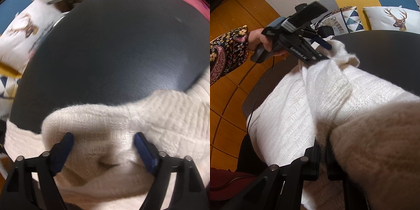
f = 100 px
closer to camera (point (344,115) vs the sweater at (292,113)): Point (344,115)
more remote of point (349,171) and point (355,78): Point (355,78)
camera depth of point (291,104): 17.5 cm
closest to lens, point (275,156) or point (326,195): Point (326,195)
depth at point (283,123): 15.9 cm
